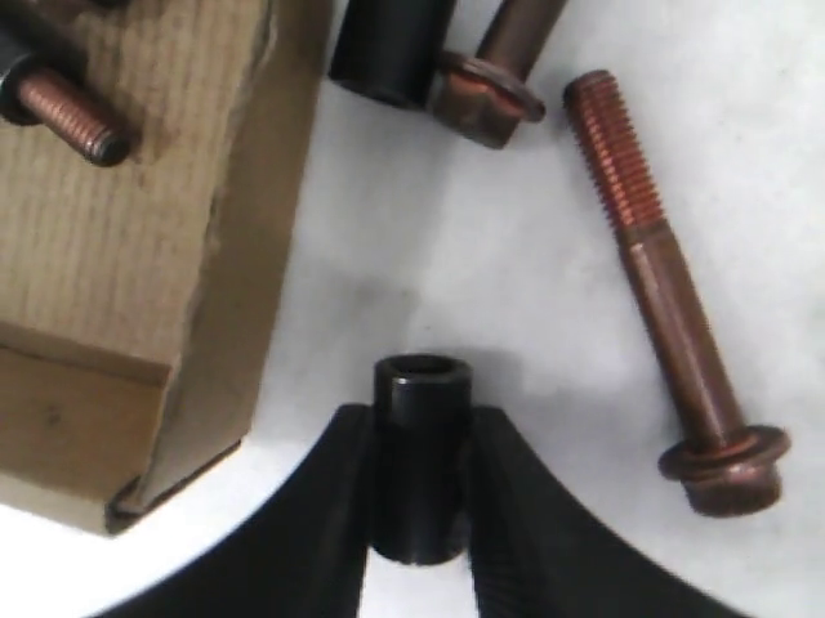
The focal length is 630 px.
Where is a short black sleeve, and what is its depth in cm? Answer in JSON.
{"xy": [419, 495], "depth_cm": 10.6}
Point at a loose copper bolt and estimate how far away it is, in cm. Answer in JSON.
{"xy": [670, 310], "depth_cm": 10.8}
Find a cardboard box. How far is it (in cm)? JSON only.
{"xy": [143, 246], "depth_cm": 13.7}
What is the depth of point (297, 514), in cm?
7.9
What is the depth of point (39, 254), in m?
0.143
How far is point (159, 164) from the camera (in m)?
0.134
